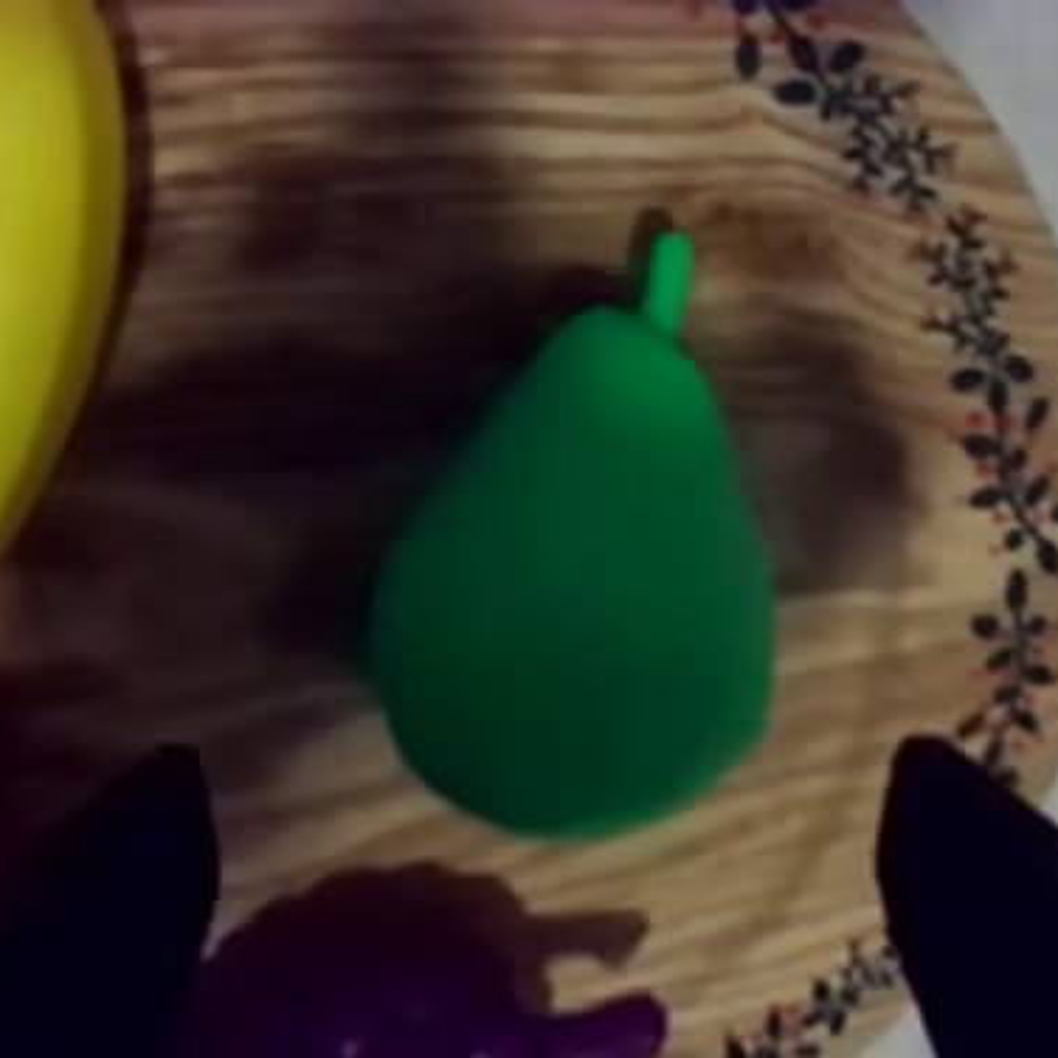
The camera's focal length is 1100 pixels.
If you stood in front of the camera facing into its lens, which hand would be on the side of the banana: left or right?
right
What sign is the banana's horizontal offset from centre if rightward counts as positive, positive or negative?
negative
